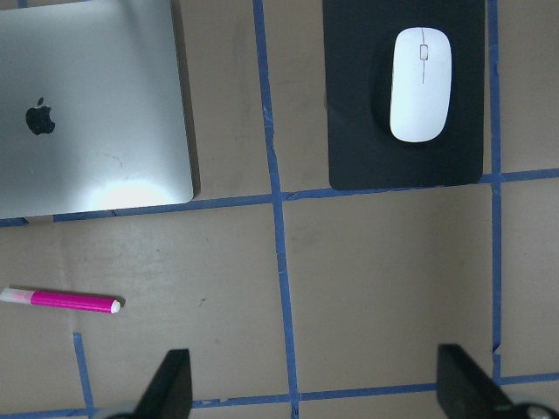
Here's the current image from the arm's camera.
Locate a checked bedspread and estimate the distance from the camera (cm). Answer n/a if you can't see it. n/a
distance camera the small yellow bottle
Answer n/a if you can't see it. n/a
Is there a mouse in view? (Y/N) Y
